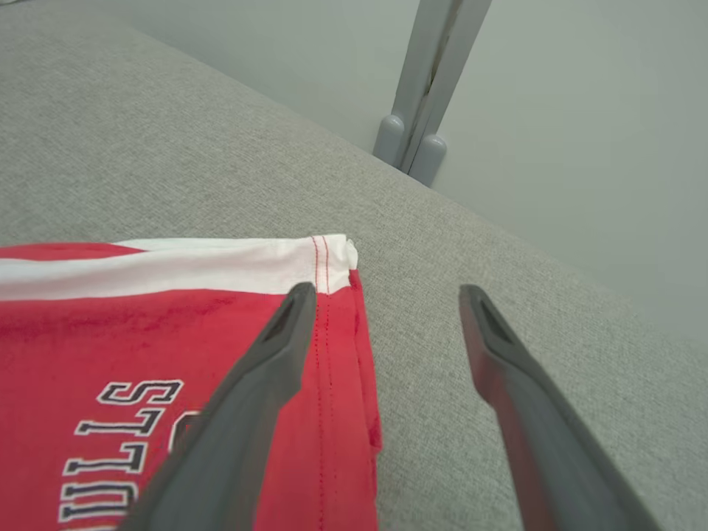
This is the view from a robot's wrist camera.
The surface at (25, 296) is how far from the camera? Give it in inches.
5.5 in

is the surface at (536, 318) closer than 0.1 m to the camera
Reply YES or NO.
NO

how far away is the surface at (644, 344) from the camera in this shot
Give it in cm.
22.6 cm

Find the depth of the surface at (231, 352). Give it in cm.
14.7 cm

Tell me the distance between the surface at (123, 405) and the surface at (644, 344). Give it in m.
0.289 m

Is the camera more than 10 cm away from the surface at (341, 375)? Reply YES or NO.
YES

